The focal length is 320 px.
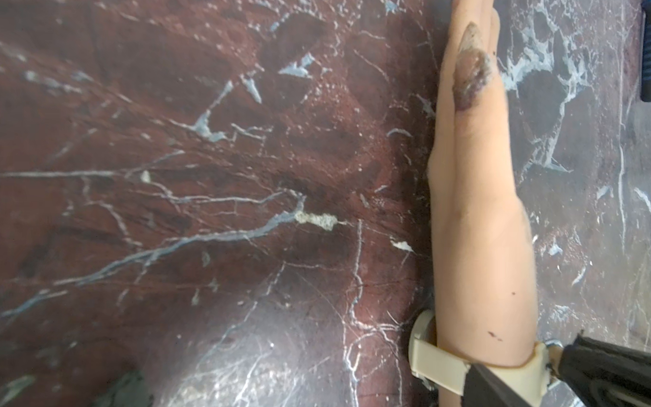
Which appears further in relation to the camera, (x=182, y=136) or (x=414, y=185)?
(x=414, y=185)

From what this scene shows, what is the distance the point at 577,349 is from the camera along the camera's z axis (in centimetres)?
14.3

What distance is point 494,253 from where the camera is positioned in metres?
0.13

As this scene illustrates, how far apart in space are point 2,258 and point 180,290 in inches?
1.75

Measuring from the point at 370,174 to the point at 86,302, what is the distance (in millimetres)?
113

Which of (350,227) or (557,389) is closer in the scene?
(350,227)

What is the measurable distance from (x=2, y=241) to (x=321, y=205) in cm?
9.8

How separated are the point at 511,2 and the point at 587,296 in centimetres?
26.0

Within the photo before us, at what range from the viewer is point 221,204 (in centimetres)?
10.7

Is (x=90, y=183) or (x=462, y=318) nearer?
(x=90, y=183)

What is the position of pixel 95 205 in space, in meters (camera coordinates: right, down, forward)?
(-0.065, 0.000, 0.085)

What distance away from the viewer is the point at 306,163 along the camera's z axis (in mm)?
127

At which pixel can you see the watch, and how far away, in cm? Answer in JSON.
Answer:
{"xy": [438, 366], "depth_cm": 14.8}

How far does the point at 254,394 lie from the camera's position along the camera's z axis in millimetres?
118

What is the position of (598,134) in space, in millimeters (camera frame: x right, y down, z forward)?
(254, -61, 319)

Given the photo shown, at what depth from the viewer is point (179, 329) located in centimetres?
10.1

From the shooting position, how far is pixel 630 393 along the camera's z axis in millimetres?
128

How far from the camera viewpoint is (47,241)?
3.12 inches
